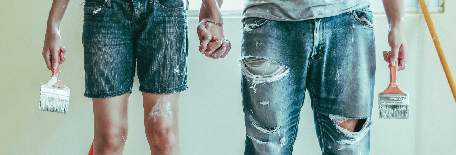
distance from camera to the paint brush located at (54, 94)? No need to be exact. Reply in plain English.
From the look of it, the paint brush located at (54, 94) is 0.99 m from the camera.
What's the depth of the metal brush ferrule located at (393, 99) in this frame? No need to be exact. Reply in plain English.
The estimated depth of the metal brush ferrule located at (393, 99) from the camera is 0.91 m.
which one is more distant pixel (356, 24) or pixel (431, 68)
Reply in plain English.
Between pixel (356, 24) and pixel (431, 68), the more distant from the lens is pixel (431, 68).
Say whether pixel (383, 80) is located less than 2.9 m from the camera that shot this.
yes
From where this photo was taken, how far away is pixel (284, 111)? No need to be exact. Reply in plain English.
In this image, the depth of pixel (284, 111) is roughly 0.85 m.
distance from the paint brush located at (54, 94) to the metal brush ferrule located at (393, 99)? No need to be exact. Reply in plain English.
The 3D distance between the paint brush located at (54, 94) and the metal brush ferrule located at (393, 99) comes to 1.14 m.
